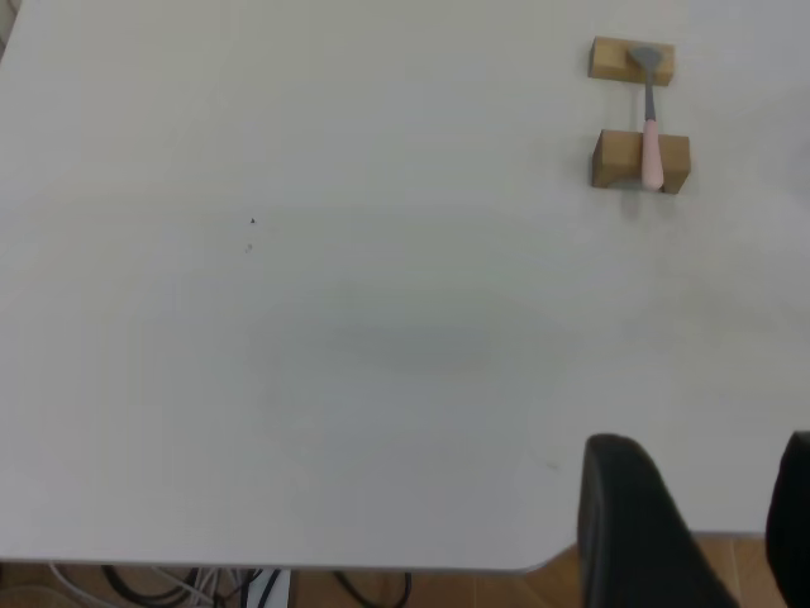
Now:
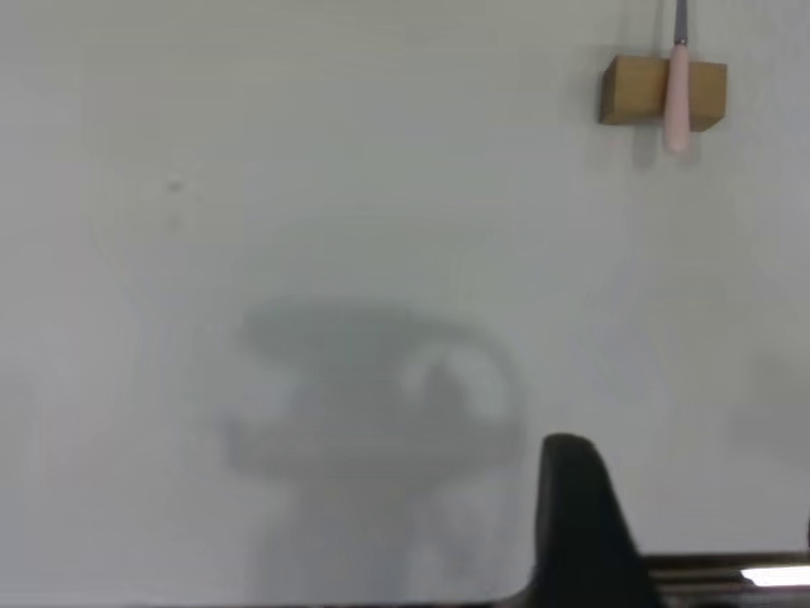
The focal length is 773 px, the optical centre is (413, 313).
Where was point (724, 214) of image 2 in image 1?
[701, 251]
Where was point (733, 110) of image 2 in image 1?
[699, 180]
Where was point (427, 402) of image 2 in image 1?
[456, 387]
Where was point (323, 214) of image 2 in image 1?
[371, 243]
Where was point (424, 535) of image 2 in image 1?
[453, 502]
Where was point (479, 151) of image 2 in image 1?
[497, 203]
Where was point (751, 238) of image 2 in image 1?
[726, 269]
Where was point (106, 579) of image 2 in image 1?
[154, 533]
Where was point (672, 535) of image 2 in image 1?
[688, 510]
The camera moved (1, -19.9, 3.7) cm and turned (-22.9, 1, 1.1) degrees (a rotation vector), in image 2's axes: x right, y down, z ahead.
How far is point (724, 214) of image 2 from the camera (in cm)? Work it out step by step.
Match in image 1: (701, 251)
Lens distortion: small
With the camera's turn undone = (701, 251) rotated by (22.9, -1, -1.1) degrees = (716, -94)
Parallax in y = -94 - 214 = -308 px
Pixels from centre = -94 - 313 = -407 px
Depth = (focal length * move down - pixels from centre * move ahead) / parallax = (773 * (-19.9) - (-407) * 3.7) / (-308) = (-15382.7 - (-1505.9)) / (-308) = -13876.8 / (-308) = 45.1 cm
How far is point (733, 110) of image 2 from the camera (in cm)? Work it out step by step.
Match in image 1: (699, 180)
Lens distortion: small
With the camera's turn undone = (699, 180) rotated by (22.9, -1, -1.1) degrees = (725, -187)
Parallax in y = -187 - 110 = -297 px
Pixels from centre = -187 - 313 = -500 px
Depth = (focal length * move down - pixels from centre * move ahead) / parallax = (773 * (-19.9) - (-500) * 3.7) / (-297) = (-15382.7 - (-1850)) / (-297) = -13532.7 / (-297) = 45.6 cm
